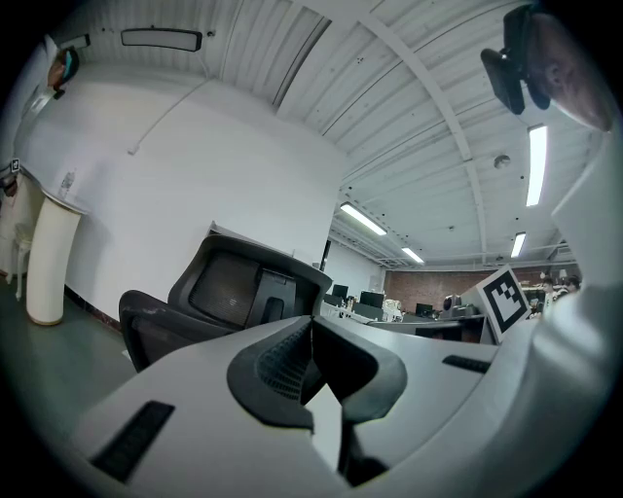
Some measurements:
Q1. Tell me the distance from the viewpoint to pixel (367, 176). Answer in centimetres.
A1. The depth is 208.7 cm.

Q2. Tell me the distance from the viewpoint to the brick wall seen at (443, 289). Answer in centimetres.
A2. The depth is 392.2 cm.

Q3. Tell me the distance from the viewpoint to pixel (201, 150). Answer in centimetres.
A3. The depth is 90.8 cm.

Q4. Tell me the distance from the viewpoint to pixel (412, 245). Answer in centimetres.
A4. The depth is 390.0 cm.

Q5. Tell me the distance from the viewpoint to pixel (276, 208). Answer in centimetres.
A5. The depth is 122.9 cm.

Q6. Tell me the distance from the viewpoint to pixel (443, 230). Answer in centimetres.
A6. The depth is 264.4 cm.

